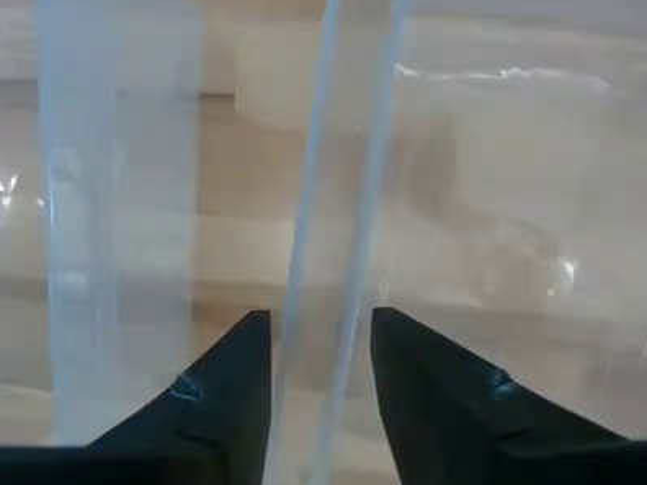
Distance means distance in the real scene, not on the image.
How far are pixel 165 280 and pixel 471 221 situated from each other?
14.9 cm

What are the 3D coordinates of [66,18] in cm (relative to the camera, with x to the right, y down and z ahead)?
(-11.6, -10.1, 23.1)

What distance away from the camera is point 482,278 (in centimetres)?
25.3

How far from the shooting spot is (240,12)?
0.745 ft

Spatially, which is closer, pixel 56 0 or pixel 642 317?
pixel 56 0

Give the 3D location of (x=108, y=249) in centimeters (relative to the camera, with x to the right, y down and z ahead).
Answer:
(-10.8, 0.3, 26.0)

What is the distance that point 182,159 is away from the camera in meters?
0.24

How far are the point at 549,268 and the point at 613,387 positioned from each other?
0.225 ft

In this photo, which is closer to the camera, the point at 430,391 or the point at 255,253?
the point at 430,391

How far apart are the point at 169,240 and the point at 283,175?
0.215ft

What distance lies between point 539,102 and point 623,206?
0.194 feet

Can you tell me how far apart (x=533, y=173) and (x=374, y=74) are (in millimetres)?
81

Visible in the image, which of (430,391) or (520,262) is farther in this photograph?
(520,262)

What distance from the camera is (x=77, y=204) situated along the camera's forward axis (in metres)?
0.25

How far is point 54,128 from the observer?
24.5 centimetres

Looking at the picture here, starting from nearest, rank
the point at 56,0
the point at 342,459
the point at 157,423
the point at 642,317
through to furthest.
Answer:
the point at 157,423
the point at 56,0
the point at 642,317
the point at 342,459

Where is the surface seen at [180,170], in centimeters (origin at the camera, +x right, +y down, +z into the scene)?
(-6.8, -3.4, 24.7)

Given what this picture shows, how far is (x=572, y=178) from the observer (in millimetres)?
239

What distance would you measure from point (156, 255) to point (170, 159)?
0.05 meters

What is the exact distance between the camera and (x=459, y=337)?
26.2 centimetres

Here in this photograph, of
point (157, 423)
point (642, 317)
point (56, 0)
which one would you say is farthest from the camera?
point (642, 317)

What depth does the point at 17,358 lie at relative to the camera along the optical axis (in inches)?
11.01

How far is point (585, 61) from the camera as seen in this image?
0.23m
